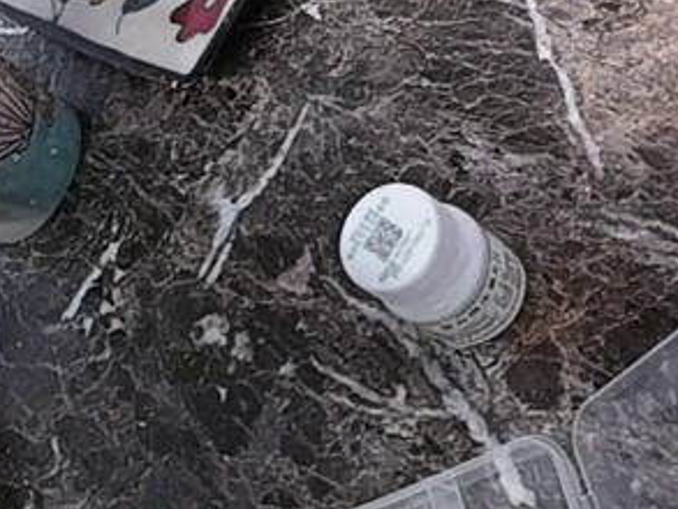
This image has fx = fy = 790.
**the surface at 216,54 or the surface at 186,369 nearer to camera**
surface at 186,369

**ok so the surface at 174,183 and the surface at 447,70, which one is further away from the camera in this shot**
surface at 174,183

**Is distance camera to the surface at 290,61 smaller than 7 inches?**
No.

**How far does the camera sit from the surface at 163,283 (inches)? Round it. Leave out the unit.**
11

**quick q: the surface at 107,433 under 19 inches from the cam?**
Yes.

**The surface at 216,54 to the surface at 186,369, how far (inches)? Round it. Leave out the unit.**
5

